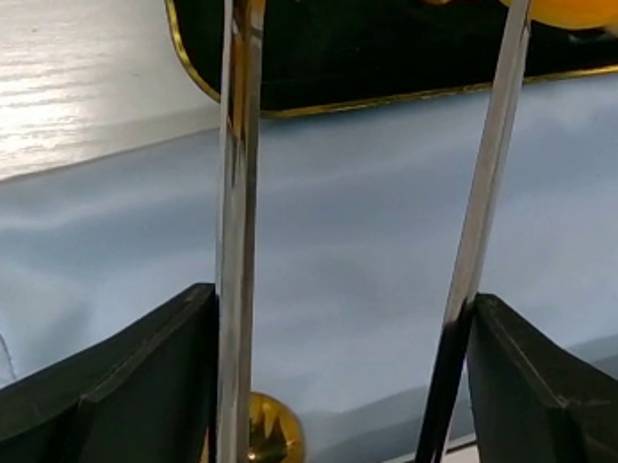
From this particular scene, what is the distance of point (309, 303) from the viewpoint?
262 millimetres

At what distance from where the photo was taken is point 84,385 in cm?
9.4

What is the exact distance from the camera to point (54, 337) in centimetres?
23.9

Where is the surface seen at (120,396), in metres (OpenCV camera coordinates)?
(-0.025, 0.022, 0.095)

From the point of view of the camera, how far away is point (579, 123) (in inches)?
10.14

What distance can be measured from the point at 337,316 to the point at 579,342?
0.357ft

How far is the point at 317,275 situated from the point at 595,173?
11.7 cm

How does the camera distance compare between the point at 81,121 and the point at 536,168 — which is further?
the point at 536,168

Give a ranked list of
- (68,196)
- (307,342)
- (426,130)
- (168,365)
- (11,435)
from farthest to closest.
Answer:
(307,342), (426,130), (68,196), (168,365), (11,435)

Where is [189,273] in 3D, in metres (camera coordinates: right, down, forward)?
(-0.041, 0.014, 0.246)

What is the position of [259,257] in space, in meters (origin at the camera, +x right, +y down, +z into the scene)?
(-0.017, 0.009, 0.251)

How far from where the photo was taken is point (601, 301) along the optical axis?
28.8 centimetres

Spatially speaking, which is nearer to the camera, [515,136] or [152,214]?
[152,214]

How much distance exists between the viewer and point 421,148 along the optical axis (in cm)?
24.8

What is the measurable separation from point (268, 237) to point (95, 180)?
0.06 metres

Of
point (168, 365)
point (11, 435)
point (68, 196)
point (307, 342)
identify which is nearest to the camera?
point (11, 435)

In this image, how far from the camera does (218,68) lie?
22.8 cm

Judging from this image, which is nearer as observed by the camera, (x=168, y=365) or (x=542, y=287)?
(x=168, y=365)

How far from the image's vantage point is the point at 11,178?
229mm

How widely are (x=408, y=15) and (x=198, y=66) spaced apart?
2.99 inches

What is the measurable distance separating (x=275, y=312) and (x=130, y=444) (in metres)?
0.16

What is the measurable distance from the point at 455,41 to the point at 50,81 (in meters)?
0.14

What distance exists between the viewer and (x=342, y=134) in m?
0.24
